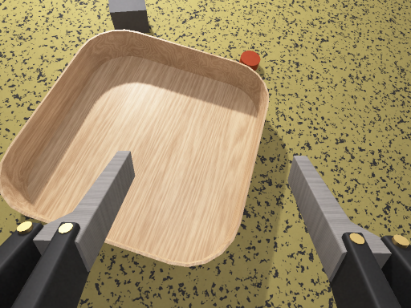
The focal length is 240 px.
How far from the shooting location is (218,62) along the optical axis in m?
0.297

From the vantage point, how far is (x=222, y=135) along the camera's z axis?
29.4 cm

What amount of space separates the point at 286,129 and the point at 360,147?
0.322 ft

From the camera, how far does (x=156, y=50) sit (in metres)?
0.311

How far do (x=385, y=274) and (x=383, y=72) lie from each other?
1.268 ft

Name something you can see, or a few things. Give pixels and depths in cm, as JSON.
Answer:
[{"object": "tray", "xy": [167, 136], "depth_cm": 28.7}, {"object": "cap", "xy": [250, 59], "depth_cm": 33.3}, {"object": "block", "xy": [129, 15], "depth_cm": 32.3}]

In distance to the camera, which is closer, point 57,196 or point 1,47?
point 57,196

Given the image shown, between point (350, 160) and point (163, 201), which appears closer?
point (163, 201)

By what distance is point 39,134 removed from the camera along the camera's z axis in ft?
0.833

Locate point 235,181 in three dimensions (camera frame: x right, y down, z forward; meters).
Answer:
(0.034, 0.032, 0.272)

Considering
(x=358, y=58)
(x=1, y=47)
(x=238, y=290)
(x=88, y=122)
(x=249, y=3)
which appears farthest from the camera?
(x=249, y=3)

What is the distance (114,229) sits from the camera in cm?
24.1

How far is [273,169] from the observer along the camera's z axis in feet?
0.935

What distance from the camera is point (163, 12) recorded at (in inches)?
14.71

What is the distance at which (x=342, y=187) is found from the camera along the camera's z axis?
0.283m

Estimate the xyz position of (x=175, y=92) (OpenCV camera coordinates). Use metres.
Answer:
(-0.040, -0.081, 0.313)

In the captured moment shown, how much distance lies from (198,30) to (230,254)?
319 mm

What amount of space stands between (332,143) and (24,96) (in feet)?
1.290
